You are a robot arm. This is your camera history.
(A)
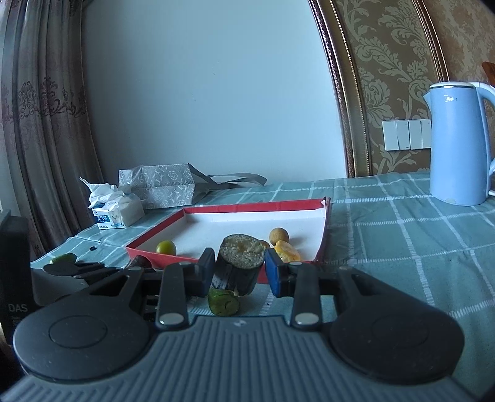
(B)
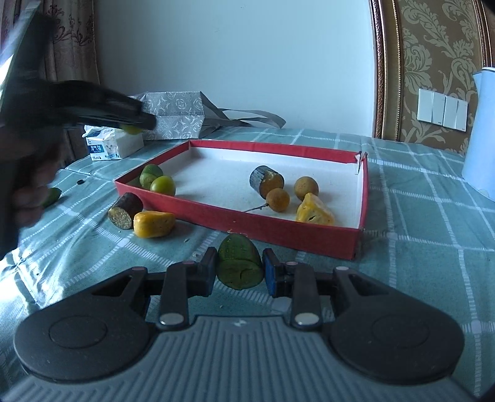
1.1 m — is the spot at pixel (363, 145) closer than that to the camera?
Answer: yes
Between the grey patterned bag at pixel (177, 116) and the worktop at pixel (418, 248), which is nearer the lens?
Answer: worktop
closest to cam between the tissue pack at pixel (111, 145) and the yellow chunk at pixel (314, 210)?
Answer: yellow chunk
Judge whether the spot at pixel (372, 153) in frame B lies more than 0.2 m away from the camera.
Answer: yes
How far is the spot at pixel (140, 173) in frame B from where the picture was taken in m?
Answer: 0.342
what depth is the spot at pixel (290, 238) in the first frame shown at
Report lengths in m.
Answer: 0.354
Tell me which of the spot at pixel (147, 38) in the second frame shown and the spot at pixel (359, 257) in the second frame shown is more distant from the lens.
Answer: spot at pixel (147, 38) in the second frame shown
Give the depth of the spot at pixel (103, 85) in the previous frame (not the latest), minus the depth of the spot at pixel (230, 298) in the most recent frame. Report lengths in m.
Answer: 0.843
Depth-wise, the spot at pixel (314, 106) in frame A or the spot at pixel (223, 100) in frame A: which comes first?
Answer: spot at pixel (314, 106) in frame A
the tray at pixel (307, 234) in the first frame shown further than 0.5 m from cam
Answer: no
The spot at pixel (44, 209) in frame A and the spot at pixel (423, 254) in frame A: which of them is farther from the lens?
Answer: spot at pixel (44, 209) in frame A
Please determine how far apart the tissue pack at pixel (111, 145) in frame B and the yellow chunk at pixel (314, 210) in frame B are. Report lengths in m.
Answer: 0.480
